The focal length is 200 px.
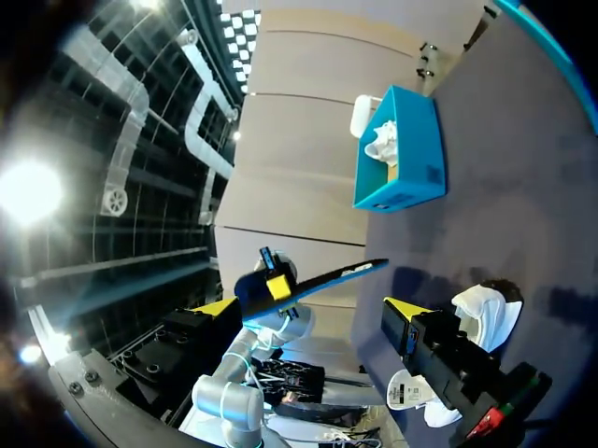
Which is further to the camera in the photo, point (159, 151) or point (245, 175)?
point (159, 151)

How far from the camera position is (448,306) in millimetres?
321

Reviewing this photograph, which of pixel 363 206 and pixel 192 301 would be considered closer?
pixel 363 206

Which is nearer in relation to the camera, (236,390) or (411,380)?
(411,380)

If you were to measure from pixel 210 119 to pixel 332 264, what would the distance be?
16.378ft

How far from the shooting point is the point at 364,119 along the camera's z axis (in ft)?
5.230

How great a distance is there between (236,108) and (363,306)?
6.004 meters

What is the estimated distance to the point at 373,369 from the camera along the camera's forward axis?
0.578 metres

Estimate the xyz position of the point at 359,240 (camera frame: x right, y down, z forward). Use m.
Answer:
(0.426, 0.098, 1.751)

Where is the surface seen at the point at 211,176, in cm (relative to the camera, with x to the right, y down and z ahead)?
(-285.8, -149.8, 493.5)

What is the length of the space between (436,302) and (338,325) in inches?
73.33

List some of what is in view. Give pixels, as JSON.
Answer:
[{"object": "insole", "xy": [322, 278]}]

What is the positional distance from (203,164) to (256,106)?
3.885 metres

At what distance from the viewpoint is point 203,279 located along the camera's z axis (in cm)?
527.1

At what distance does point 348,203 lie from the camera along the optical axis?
1.850 metres

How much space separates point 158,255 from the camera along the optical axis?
365.2 cm

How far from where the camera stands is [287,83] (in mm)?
1575

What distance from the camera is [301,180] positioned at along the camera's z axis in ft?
6.161
